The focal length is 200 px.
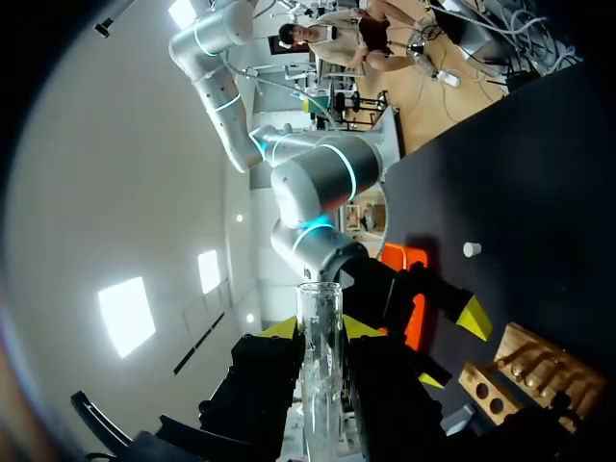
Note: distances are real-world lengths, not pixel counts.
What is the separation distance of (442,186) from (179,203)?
2.751m

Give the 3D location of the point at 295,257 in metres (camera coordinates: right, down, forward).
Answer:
(-0.037, 0.026, 0.323)

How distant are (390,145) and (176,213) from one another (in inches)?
104.32

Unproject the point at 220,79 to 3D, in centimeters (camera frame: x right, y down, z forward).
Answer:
(-22.7, -37.7, 32.3)

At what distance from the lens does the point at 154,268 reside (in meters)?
1.621

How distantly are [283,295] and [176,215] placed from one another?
377.9 centimetres

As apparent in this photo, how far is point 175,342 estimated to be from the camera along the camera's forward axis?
1.731 meters

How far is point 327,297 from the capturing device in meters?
0.112

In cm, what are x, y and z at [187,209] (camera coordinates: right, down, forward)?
(-178.1, -43.2, 234.9)

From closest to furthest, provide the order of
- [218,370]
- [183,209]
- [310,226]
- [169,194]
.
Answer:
[310,226], [169,194], [183,209], [218,370]

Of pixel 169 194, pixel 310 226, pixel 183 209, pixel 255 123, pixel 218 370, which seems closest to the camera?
pixel 310 226

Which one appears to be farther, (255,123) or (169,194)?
(255,123)

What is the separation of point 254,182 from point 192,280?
3.443 meters

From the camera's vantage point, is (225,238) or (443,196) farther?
(225,238)

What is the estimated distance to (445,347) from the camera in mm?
315

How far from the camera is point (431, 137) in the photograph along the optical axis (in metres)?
1.340

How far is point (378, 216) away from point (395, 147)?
2.593 feet

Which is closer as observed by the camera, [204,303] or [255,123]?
[204,303]

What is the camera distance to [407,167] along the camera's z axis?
1.554 ft

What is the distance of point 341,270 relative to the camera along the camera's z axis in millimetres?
250

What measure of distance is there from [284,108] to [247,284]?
4.881m

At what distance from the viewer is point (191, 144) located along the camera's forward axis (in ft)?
7.523

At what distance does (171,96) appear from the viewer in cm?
155.3
